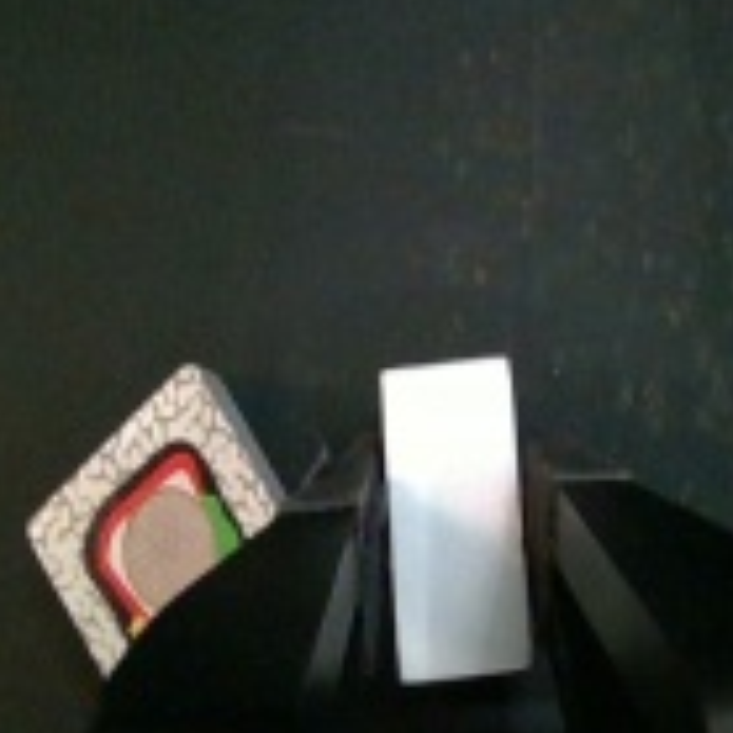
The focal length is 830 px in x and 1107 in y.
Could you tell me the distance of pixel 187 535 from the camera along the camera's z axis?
14.7cm

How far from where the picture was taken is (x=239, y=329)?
6.85 inches

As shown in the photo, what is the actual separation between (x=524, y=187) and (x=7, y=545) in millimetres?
120

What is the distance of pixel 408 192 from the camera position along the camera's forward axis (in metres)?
0.178

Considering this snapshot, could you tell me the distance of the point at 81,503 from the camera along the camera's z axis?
149 millimetres

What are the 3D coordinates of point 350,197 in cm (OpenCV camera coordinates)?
(-0.3, -2.7, 17.8)

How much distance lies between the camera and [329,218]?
177 mm

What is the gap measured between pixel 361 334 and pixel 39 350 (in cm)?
6.6

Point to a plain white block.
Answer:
[450,603]

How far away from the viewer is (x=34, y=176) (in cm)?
17.9

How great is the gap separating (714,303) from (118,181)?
0.425 ft

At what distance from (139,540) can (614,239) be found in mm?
107

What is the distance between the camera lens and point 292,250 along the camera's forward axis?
0.176 m

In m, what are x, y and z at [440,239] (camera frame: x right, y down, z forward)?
(0.016, -0.020, 0.177)

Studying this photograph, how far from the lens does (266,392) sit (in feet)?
0.565
